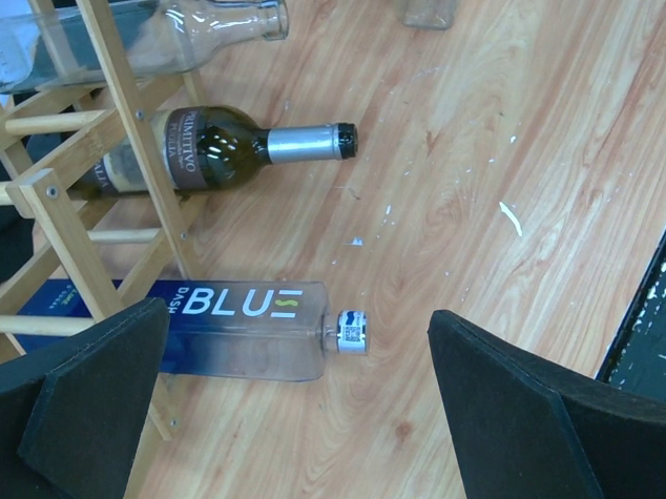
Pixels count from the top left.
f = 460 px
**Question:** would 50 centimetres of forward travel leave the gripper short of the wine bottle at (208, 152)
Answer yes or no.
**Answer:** no

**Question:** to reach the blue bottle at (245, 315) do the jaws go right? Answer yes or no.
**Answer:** no

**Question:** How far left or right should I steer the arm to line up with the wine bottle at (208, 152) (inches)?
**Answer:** left: 3.0 inches

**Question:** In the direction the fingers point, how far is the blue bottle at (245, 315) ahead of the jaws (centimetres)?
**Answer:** 10.3 centimetres

